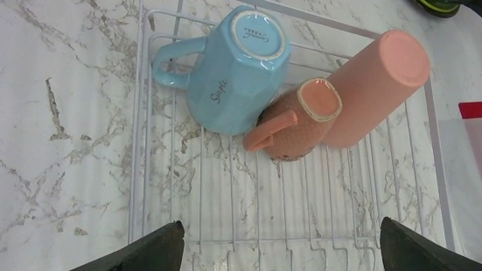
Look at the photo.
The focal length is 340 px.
**To grab the light blue cup seen at 232,72 from the side while staying clear of the tall salmon cup seen at 376,84, approach from its left or right side, camera's view?
a: left b: right**
a

**Sliding the small salmon cup seen at 302,120 straight sideways in the image until it meets the tall salmon cup seen at 376,84, which direction would it travel: right or left?
a: left b: right**
b

**Of the gripper's left or right sides in the wrist camera view, which one has the light blue cup seen at 232,72?
a: left b: right**
a

